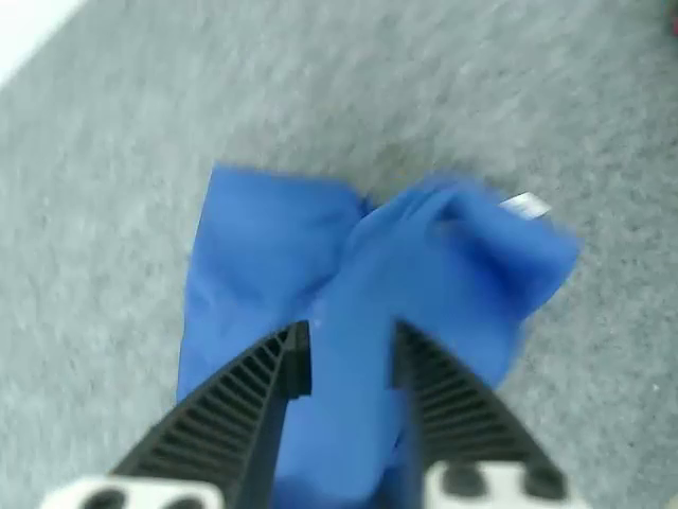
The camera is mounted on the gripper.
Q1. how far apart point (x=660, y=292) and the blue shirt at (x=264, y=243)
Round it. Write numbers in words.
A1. Twenty-three centimetres.

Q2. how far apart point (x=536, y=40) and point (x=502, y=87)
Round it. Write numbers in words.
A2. Four centimetres.

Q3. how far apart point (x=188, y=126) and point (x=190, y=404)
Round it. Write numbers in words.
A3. Twenty-seven centimetres.

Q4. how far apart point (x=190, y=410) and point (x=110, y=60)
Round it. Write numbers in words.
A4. Thirty-three centimetres.

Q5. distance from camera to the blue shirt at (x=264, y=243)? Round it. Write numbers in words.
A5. Twenty-nine centimetres.

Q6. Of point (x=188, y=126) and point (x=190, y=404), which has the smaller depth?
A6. Point (x=190, y=404).

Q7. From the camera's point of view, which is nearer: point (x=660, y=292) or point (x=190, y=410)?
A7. Point (x=190, y=410).

